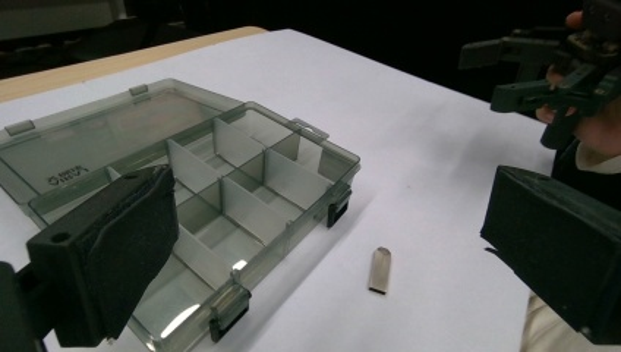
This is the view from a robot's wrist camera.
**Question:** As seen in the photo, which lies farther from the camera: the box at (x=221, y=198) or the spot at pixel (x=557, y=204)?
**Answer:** The box at (x=221, y=198).

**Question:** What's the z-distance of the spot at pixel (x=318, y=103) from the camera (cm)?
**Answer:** 42.0 cm.

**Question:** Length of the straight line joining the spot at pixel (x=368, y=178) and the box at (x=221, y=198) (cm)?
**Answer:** 14.8 cm.

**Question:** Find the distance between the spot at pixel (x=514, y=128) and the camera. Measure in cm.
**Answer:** 45.4 cm.

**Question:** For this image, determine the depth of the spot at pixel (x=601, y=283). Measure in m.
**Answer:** 0.061 m.

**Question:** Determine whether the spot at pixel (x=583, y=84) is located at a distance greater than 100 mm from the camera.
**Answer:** Yep.

